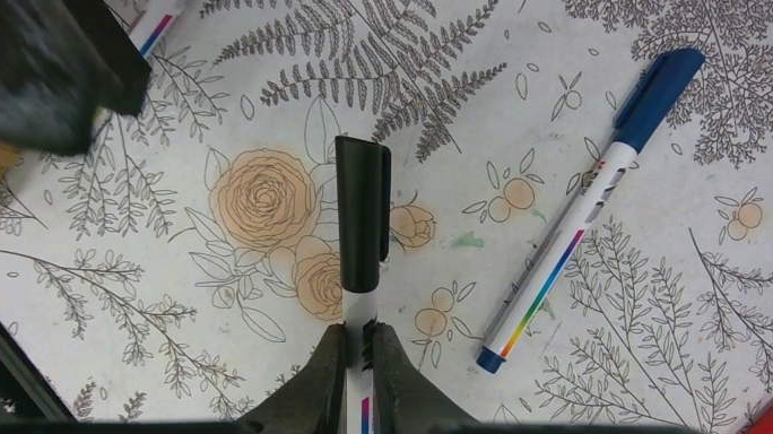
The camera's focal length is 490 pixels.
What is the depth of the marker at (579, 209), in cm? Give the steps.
Real span ≈ 14.1 cm
Edges: (478, 364), (687, 48)
Span in the image = √((687 − 478)² + (364 − 48)²) = 379 px
Distance from the camera = focal length × real span / span in the image = 490 × 14.1 / 379 = 18.2 cm
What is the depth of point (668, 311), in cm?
19.7
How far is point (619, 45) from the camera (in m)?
0.19
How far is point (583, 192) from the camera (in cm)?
18.5
